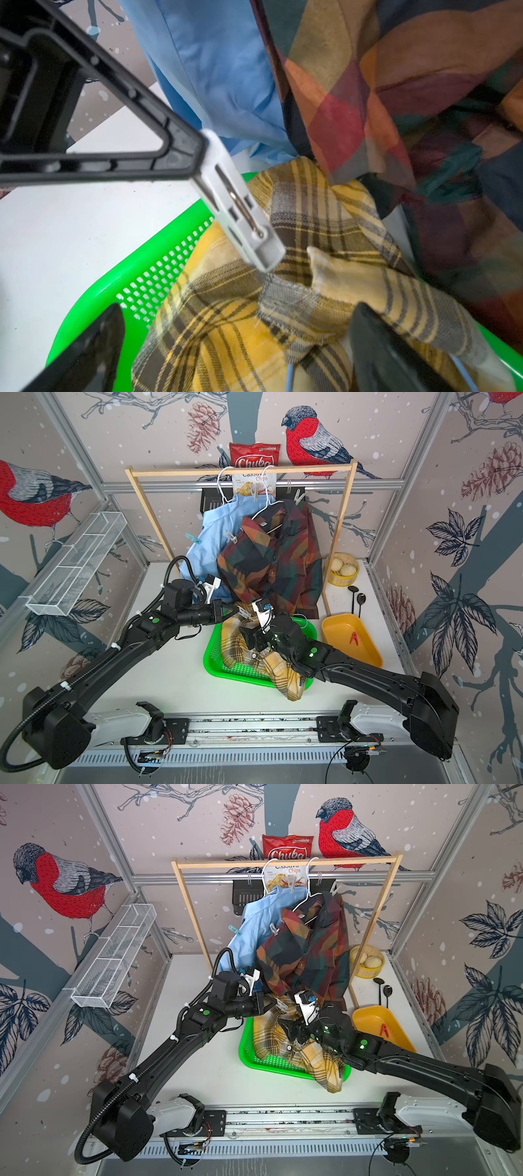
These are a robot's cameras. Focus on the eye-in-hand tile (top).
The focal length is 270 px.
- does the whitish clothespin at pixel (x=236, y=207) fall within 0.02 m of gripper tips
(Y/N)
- N
